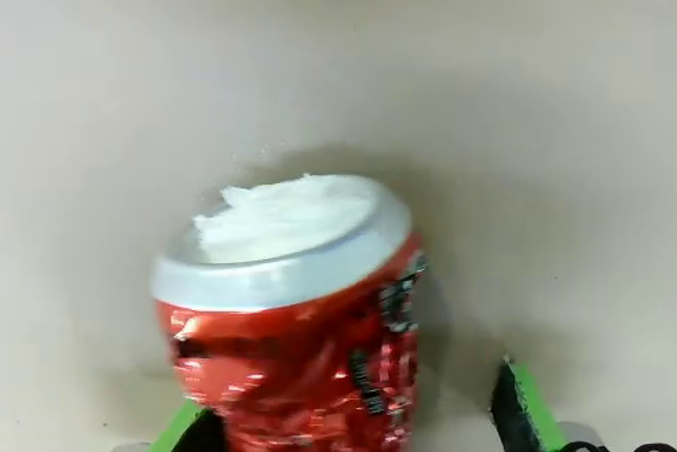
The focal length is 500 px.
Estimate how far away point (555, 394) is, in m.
0.147
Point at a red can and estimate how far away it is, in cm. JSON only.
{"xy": [295, 343], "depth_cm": 9.4}
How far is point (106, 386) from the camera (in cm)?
13.9
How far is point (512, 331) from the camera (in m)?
0.138
